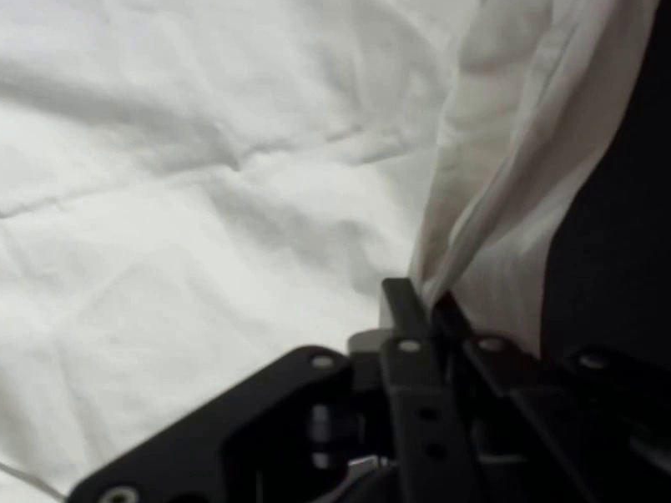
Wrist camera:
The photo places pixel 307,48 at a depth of 22 cm.
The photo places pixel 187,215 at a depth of 24 cm.
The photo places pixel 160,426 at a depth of 27 cm.
